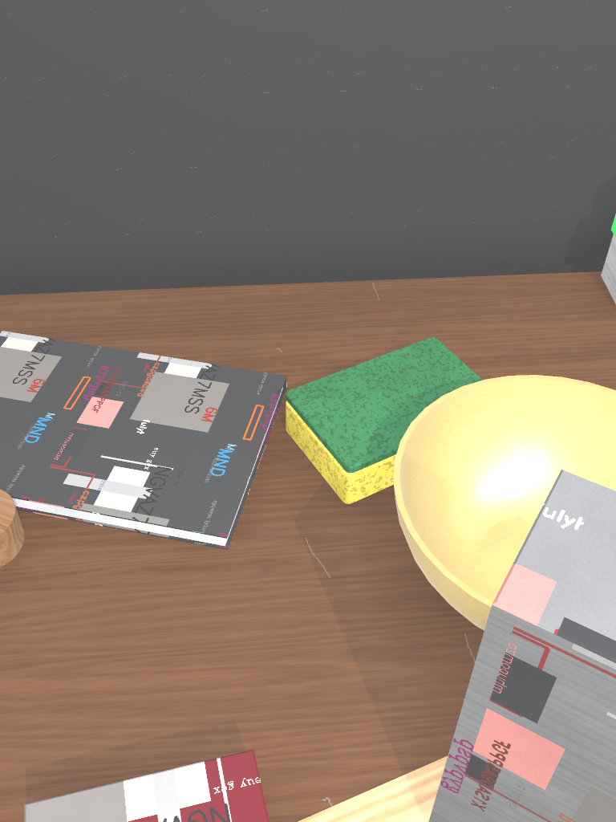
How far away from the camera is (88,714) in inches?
14.89

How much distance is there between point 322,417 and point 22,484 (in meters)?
0.171

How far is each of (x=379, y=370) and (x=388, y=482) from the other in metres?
0.072

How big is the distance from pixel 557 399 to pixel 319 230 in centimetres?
24.7

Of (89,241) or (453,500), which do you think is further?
(89,241)

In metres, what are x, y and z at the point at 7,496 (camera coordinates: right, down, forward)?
(-0.158, 0.045, 0.442)

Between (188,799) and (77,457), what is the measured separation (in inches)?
8.55

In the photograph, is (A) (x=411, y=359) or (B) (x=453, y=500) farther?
(A) (x=411, y=359)

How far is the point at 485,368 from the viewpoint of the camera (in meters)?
0.560

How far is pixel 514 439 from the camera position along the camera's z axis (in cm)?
46.9

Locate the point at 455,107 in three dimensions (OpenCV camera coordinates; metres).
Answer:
(0.101, -0.207, 0.573)

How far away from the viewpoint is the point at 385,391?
493mm

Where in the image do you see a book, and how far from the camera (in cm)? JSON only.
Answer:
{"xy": [131, 437], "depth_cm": 49.2}

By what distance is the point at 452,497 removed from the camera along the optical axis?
17.95 inches

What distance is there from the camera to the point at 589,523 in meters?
0.256

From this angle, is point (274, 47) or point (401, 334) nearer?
point (274, 47)

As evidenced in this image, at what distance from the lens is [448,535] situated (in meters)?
0.444

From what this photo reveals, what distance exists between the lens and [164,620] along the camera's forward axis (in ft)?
1.360
